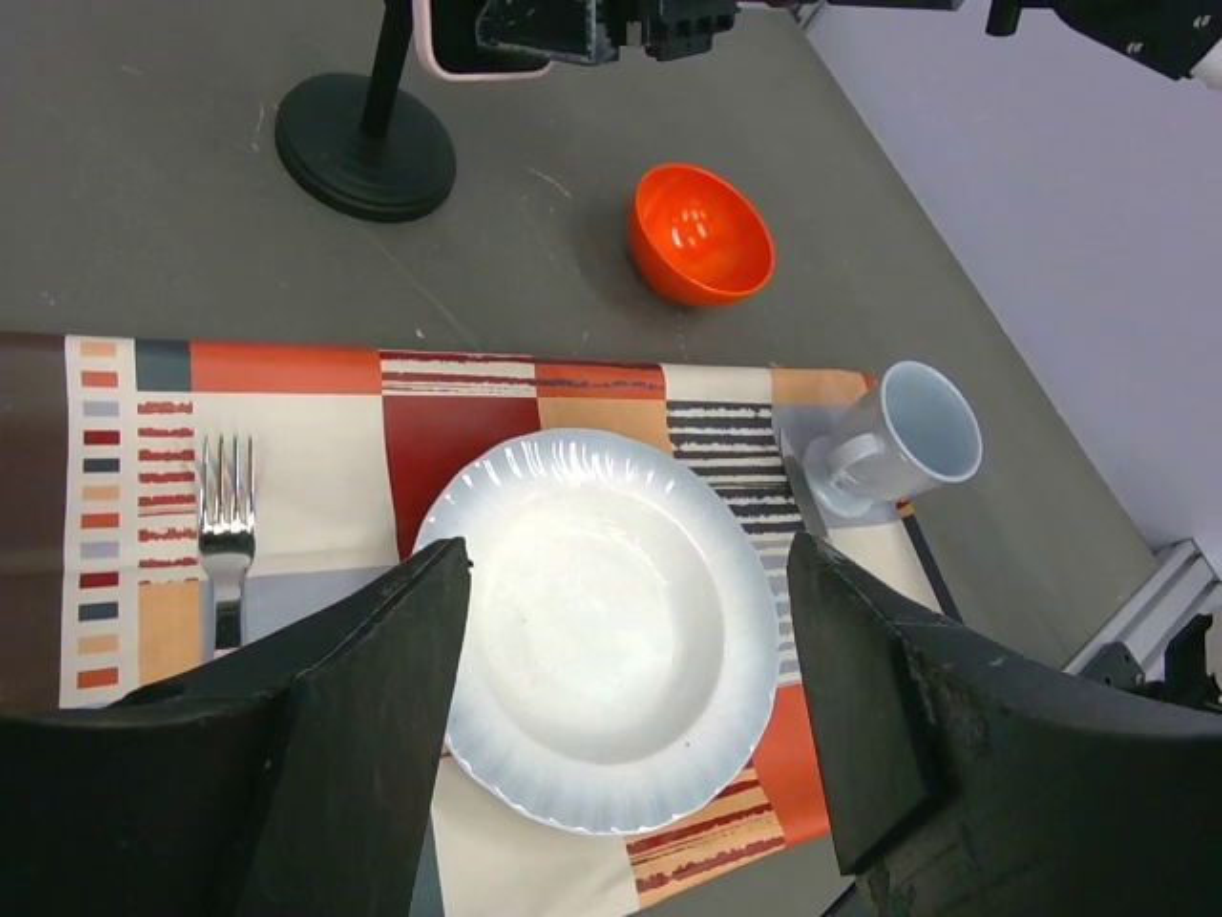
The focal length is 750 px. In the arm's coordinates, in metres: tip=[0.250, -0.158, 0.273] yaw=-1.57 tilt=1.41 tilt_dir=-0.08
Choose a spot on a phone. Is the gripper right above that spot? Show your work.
Phone: pixel (451, 56)
Where the gripper would land: (399, 745)
Gap right in the picture ~ -0.046 m (measured in the arm's xy plane; from this camera angle, the point appears right of the landing spot)
Gap up in the picture ~ 0.275 m
Picture right, in the arm's axes = (cos(yaw), sin(yaw)) = (cos(-1.57), sin(-1.57)) = (0.001, -1.000)
Picture up, in the arm's axes = (-sin(yaw), cos(yaw)) = (1.000, 0.001)
Move = gap right * picture right + gap up * picture up = -0.046 * (0.001, -1.000) + 0.275 * (1.000, 0.001) = (0.275, 0.046) m
New position = tip + move = (0.250, -0.158) + (0.275, 0.046) = (0.525, -0.112) m
Distance to move = sqrt(0.275**2 + 0.046**2) = 0.279 m
Lined up (within 0.02 m)? 0.279 >= 0.02, so no
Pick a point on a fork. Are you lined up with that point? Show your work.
Fork: pixel (226, 476)
Where the gripper would land: (399, 745)
Gap right in the picture ~ -0.102 m
Gap up in the picture ~ 0.116 m
Picture right, in the arm's axes = (cos(yaw), sin(yaw)) = (cos(-1.57), sin(-1.57)) = (0.001, -1.000)
Picture up, in the arm's axes = (-sin(yaw), cos(yaw)) = (1.000, 0.001)
Move = gap right * picture right + gap up * picture up = -0.102 * (0.001, -1.000) + 0.116 * (1.000, 0.001) = (0.116, 0.102) m
New position = tip + move = (0.250, -0.158) + (0.116, 0.102) = (0.366, -0.056) m
Distance to move = sqrt(0.116**2 + 0.102**2) = 0.154 m
Lined up (within 0.02 m)? 0.154 >= 0.02, so no
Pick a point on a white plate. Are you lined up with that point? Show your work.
White plate: pixel (617, 686)
Where the gripper would land: (399, 745)
Gap right in the picture ~ 0.109 m
Gap up in the picture ~ 0.037 m
Picture right, in the arm's axes = (cos(yaw), sin(yaw)) = (cos(-1.57), sin(-1.57)) = (0.001, -1.000)
Picture up, in the arm's axes = (-sin(yaw), cos(yaw)) = (1.000, 0.001)
Move = gap right * picture right + gap up * picture up = 0.109 * (0.001, -1.000) + 0.037 * (1.000, 0.001) = (0.037, -0.109) m
New position = tip + move = (0.250, -0.158) + (0.037, -0.109) = (0.287, -0.267) m
Distance to move = sqrt(0.037**2 + (-0.109)**2) = 0.115 m
Lined up (within 0.02 m)? 0.115 >= 0.02, so no
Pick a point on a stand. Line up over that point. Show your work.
Stand: pixel (379, 167)
Where the gripper would land: (399, 745)
Gap right in the picture ~ -0.069 m
Gap up in the picture ~ 0.337 m
Picture right, in the arm's axes = (cos(yaw), sin(yaw)) = (cos(-1.57), sin(-1.57)) = (0.001, -1.000)
Picture up, in the arm's axes = (-sin(yaw), cos(yaw)) = (1.000, 0.001)
Move = gap right * picture right + gap up * picture up = -0.069 * (0.001, -1.000) + 0.337 * (1.000, 0.001) = (0.337, 0.069) m
New position = tip + move = (0.250, -0.158) + (0.337, 0.069) = (0.587, -0.089) m
Distance to move = sqrt(0.337**2 + 0.069**2) = 0.344 m
Already lined up (within 0.02 m)? 0.344 >= 0.02, so no
